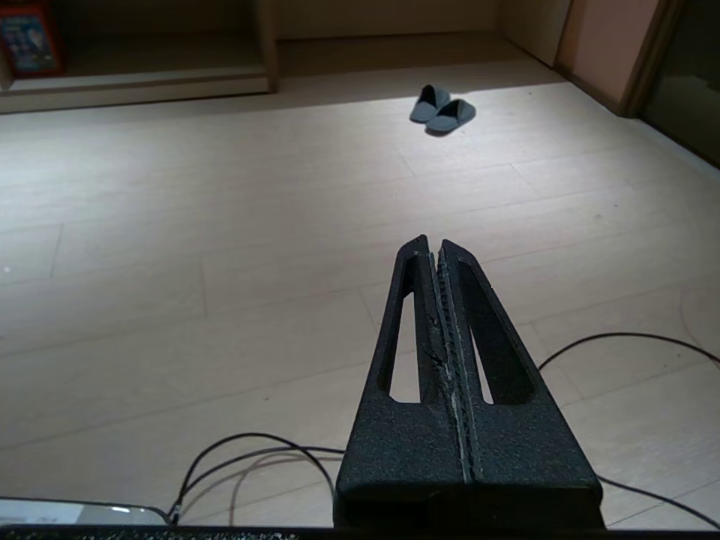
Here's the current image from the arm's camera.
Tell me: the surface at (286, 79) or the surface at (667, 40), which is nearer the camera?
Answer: surface at (667, 40)
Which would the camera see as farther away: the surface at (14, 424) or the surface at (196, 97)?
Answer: surface at (196, 97)
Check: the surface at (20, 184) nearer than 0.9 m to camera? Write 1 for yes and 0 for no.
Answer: 0
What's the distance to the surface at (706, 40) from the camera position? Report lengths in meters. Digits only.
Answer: 1.42
